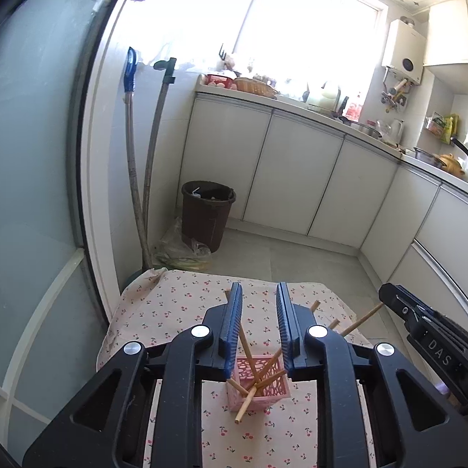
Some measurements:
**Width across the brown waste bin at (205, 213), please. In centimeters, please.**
~21.5 centimeters

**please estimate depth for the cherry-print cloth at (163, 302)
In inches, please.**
~18.1 inches

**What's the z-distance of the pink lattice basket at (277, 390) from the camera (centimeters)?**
~28.2 centimeters

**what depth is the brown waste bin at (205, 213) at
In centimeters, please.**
~94.2 centimeters

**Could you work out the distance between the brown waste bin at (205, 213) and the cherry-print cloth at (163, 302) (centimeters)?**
~54.3 centimeters

